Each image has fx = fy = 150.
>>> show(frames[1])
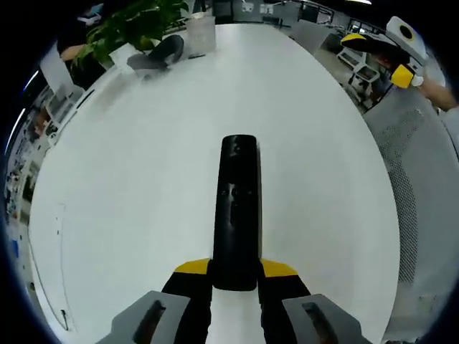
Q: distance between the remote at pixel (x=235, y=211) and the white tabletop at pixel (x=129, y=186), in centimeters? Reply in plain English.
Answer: Roughly 14.2cm.
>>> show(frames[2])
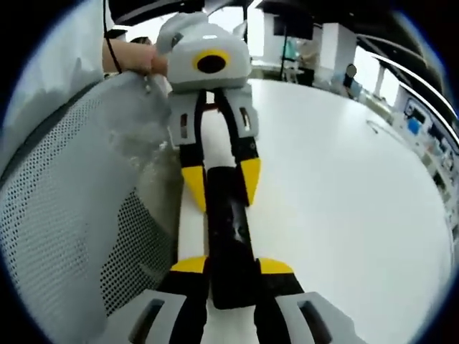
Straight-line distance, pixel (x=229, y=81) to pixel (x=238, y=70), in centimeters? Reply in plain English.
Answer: Approximately 1.7cm.
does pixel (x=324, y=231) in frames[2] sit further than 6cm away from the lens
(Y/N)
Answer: Y
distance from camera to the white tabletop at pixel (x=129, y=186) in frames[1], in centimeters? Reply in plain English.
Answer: The white tabletop at pixel (x=129, y=186) in frames[1] sits about 15.7cm away.
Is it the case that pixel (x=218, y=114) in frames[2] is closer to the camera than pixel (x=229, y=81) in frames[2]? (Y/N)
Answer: N
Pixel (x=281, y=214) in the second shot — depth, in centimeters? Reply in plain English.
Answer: It's about 15.7cm away.
